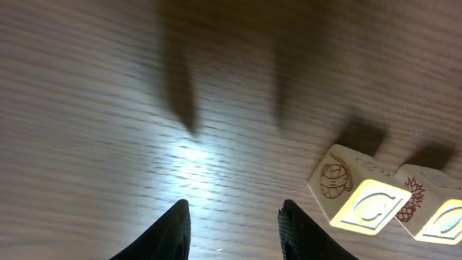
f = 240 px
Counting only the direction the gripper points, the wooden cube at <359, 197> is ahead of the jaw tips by 0.010 metres.
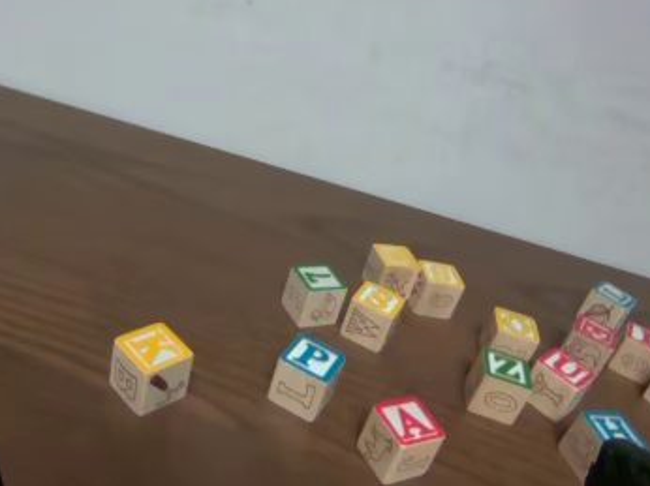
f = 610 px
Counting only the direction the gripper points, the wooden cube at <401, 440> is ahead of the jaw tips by 0.158 metres.
